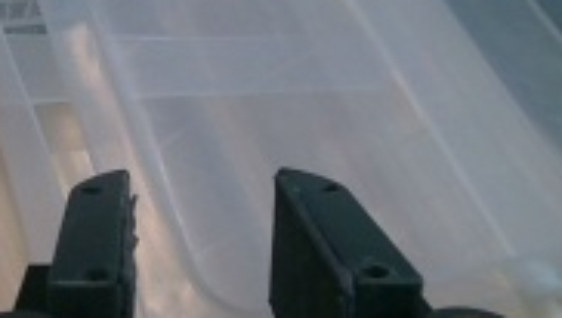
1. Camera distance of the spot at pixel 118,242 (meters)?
Close to 0.083 m.
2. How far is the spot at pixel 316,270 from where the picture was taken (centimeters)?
About 8.6 cm from the camera.
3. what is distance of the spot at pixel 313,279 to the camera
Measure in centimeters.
About 8.8 cm.
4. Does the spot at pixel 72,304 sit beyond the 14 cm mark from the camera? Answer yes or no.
No
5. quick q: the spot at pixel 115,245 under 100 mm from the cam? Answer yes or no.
Yes
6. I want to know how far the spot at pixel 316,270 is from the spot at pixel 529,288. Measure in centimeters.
Best guess: 17.9 cm.
